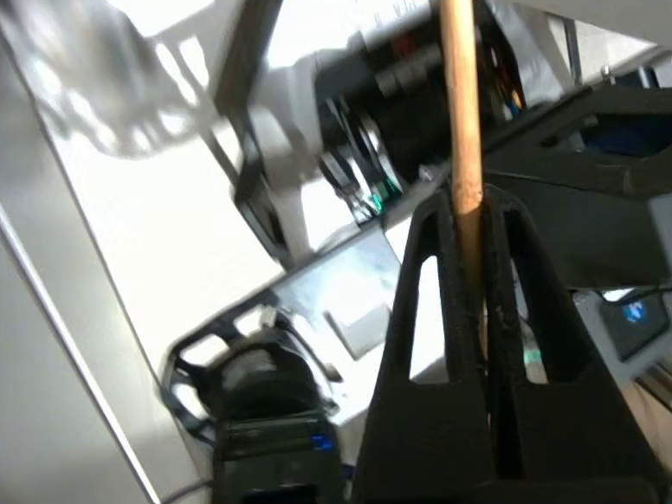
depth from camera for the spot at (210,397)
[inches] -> approximately 19.5 inches
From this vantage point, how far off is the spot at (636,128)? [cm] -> approximately 40.0 centimeters
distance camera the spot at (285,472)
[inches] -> approximately 14.5 inches
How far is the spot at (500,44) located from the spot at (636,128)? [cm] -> approximately 36.3 centimeters
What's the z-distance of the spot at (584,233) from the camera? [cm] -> approximately 34.6 centimeters
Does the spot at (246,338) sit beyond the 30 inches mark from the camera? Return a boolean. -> false
